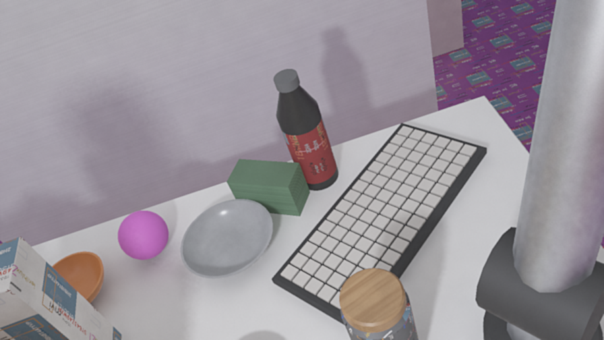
1. How much distance separates the camera from the keyboard at [381, 215]? Roughly is fine.
67 cm
2. What's nearer the camera in this picture, the bottle at [305, 131] or the spot at pixel [299, 71]?
The bottle at [305, 131]
3. Please determine whether the spot at pixel [36, 297] is closer to the camera than the block at [270, 185]. Answer yes or no.
Yes
4. distance from camera to the bowl at [226, 239]? Roughly is fine.
72 cm
